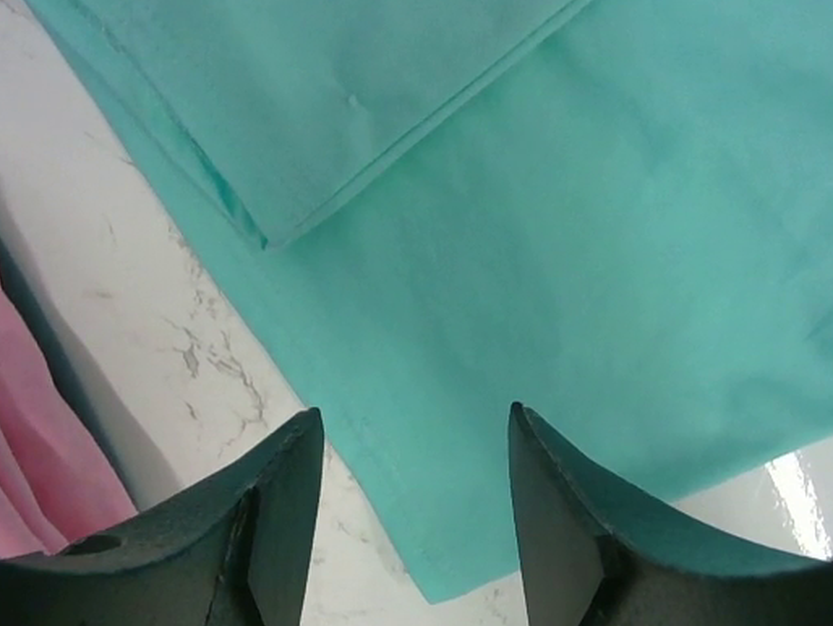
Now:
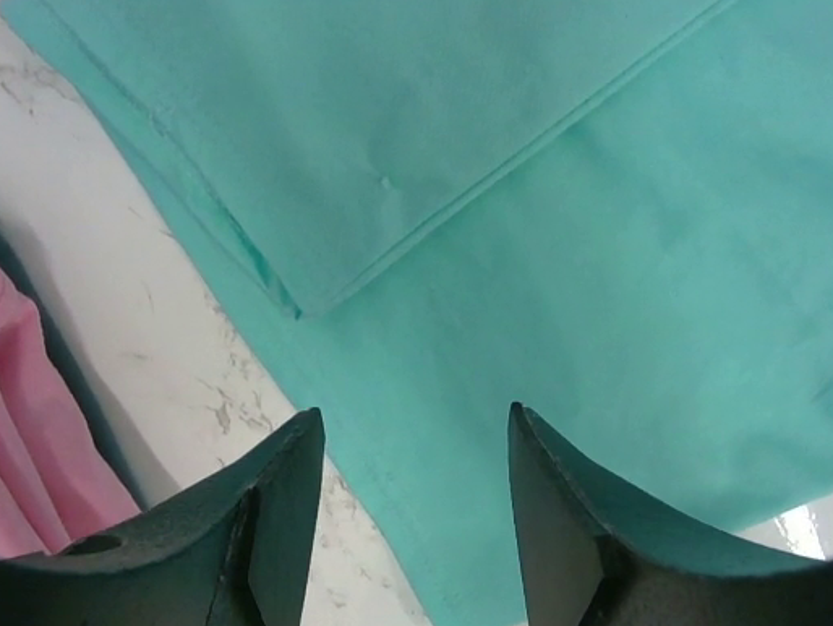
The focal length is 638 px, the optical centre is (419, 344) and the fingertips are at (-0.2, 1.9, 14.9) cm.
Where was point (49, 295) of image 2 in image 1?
[5, 228]
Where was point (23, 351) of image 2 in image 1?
out of view
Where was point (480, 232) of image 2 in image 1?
[455, 156]
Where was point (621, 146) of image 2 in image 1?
[601, 60]
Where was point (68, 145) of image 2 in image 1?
[20, 64]
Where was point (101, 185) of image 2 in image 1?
[55, 108]
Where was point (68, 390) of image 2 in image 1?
[26, 325]
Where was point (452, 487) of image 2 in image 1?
[431, 433]
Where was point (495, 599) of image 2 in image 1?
[477, 553]
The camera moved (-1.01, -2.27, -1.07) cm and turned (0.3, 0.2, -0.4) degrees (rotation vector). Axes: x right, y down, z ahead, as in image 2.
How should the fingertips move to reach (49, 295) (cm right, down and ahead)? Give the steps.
Same point in image 1: (5, 228)
Lens distortion: small
With the camera's turn undone = (5, 228) rotated by (-0.3, -0.2, 0.4) degrees = (3, 228)
Disparity in y = 228 - 295 = -67 px
Pixels from centre = 228 - 344 = -116 px
Depth = (focal length · move down - pixels from centre · move ahead) / disparity = (638 · (-2.27) - (-116) · (-1.07)) / (-67) = (-1448.26 - 124.12) / (-67) = -1572.38 / (-67) = 23.5 cm
Right of the camera = (x - centre x) · depth / focal length = (49 - 419) · 23.5 / 638 = -13.6 cm
Down from the camera = (y - centre y) · depth / focal length = (295 - 344) · 23.5 / 638 = -1.8 cm
From the fingertips = (right, down, depth) - fingertips = (-13.6, -1.8, 23.5) - (-0.2, 1.9, 14.9) = (-13.4, -3.7, 8.6) cm
Between the fingers? no
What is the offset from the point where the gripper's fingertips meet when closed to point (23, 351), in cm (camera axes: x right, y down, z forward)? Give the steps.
Same point in image 1: out of view, so can't triangulate
Depth ≈ 21.3 cm
Right of the camera ≈ -13.4 cm
Down from the camera ≈ 0.2 cm
From the fingertips = (right, down, depth) - fingertips = (-13.4, 0.2, 21.3) - (-0.2, 1.9, 14.9) = (-13.2, -1.7, 6.4) cm
Between the fingers? no
